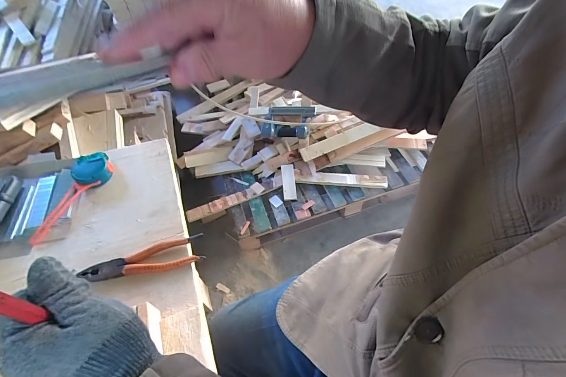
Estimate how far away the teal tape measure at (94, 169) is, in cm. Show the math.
Edge pixels: (70, 171), (113, 171)
Real span parallel to the image plane ≈ 8.4 cm
Apparent span = 113 − 70 = 43 px
Focal length ≈ 290 px
Distance from the camera = focal length × real span / apparent span = 290 × 8.4 / 43 = 56.7 cm
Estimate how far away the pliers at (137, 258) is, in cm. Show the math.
Edge pixels: (76, 274), (203, 234)
Real span parallel to the image plane ≈ 22.2 cm
Apparent span = √((203 − 76)² + (274 − 234)²) = 133 px
Distance from the camera = focal length × real span / apparent span = 290 × 22.2 / 133 = 48.4 cm
